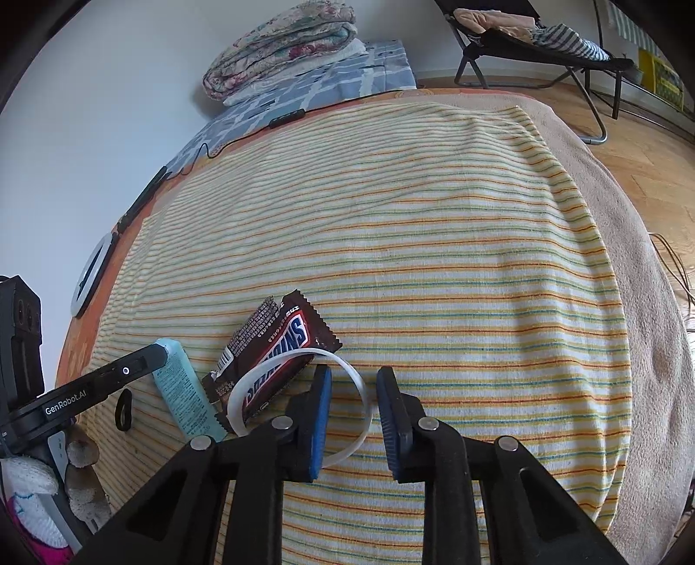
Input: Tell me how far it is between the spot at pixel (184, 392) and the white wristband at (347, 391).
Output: Just about 11.7 centimetres.
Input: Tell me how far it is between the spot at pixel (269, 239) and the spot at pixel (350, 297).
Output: Just about 9.3 centimetres.
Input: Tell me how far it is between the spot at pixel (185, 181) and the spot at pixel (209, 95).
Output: Just about 98.0 centimetres.
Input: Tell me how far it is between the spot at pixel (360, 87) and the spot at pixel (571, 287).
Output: Just about 56.9 centimetres.
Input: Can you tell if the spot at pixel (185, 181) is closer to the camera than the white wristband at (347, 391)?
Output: no
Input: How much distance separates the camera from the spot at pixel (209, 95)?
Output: That's 84.8 centimetres.
